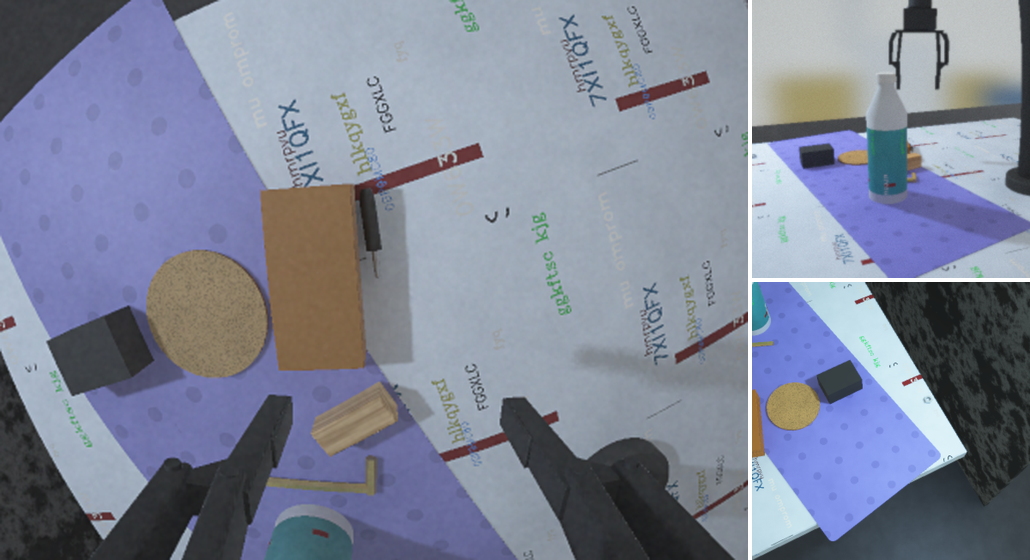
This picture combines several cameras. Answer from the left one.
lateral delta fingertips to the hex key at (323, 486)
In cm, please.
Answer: For the hex key at (323, 486): 4.7 cm to the left.
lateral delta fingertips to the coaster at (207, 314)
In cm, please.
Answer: For the coaster at (207, 314): 12.3 cm to the left.
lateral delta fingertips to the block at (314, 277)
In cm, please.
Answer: For the block at (314, 277): 4.3 cm to the left.
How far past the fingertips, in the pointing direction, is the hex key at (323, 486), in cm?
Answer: Around 14.7 cm forward.
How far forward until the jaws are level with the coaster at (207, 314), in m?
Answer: Something like 0.148 m.
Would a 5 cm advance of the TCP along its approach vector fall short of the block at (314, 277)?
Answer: Yes.
